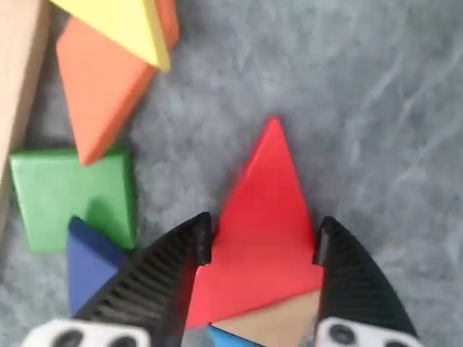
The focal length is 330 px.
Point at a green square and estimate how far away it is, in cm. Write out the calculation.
Location: (56, 188)
Endpoints: (18, 201), (134, 197)
Apparent span = √((134 - 18)² + (201 - 197)²) = 116 px
True span ≈ 3.7 cm
Depth = focal length × true span / apparent span = 330 × 3.7 / 116 = 10.5 cm
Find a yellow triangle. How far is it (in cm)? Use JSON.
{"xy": [129, 22], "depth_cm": 8.0}
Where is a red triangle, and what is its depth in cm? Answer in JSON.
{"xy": [261, 267], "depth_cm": 12.0}
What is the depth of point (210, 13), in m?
0.100
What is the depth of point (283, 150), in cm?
10.4
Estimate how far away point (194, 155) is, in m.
0.114
